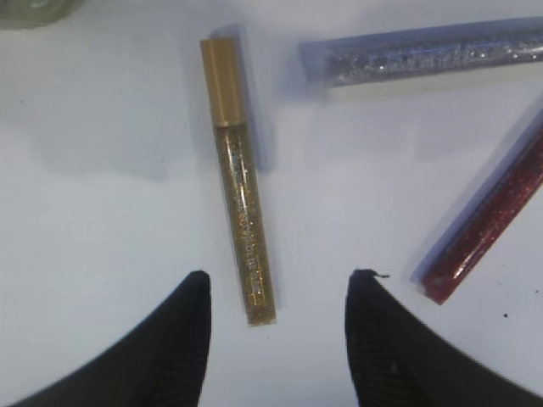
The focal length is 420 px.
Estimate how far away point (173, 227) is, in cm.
18.6
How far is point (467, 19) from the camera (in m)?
0.170
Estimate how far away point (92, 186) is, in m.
0.176
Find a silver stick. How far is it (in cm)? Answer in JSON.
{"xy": [424, 58], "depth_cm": 16.4}
